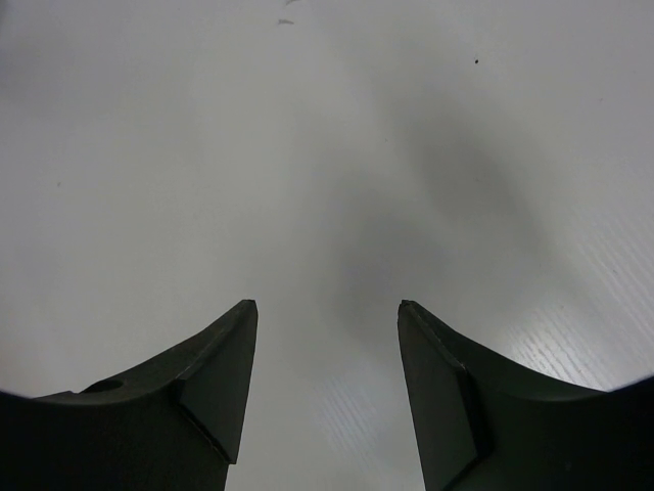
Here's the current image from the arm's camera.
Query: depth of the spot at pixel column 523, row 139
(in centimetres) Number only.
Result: 23.6
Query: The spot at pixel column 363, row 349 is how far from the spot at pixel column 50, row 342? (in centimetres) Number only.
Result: 31.1
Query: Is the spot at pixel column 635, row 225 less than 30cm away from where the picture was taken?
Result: Yes.
